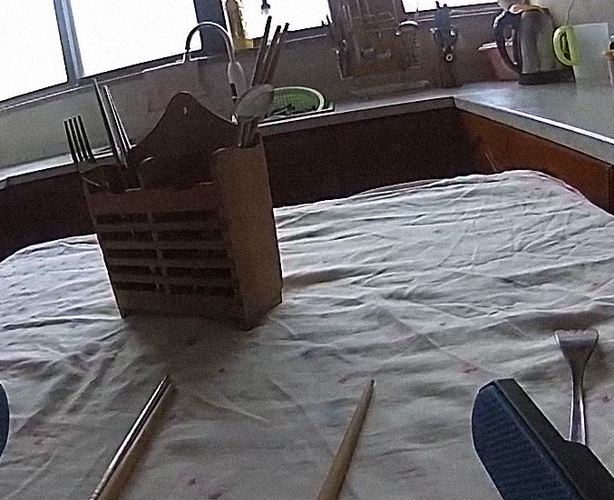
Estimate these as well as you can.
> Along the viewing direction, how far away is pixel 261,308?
44.9 centimeters
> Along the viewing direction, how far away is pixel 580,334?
30.8 centimeters
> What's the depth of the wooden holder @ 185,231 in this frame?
42.8 centimeters
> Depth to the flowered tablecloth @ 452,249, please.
51.8 centimeters
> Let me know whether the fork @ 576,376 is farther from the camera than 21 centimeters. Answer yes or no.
yes
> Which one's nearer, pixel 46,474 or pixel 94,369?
pixel 46,474
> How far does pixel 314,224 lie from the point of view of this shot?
67.5 centimeters
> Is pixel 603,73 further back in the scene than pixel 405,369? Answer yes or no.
yes
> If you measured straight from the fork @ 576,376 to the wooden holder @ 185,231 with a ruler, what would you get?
29.9 centimeters
